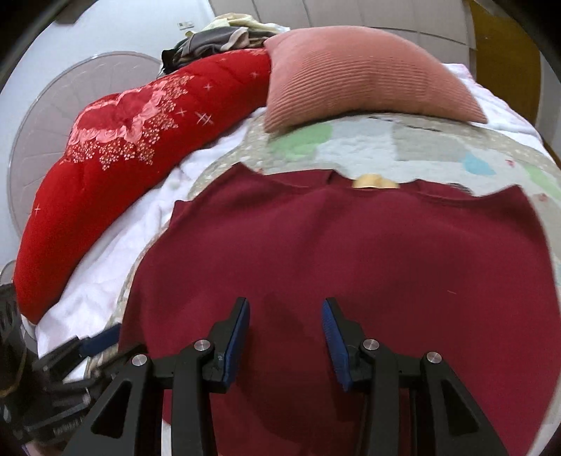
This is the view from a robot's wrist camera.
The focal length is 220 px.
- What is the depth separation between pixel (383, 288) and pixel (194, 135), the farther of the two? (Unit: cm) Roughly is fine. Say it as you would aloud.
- twenty-two centimetres
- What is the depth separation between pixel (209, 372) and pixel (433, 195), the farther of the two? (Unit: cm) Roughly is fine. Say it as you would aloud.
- nine centimetres
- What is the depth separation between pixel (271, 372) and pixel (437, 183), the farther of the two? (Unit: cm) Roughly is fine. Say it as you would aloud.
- six centimetres
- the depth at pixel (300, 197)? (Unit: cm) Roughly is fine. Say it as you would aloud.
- nineteen centimetres
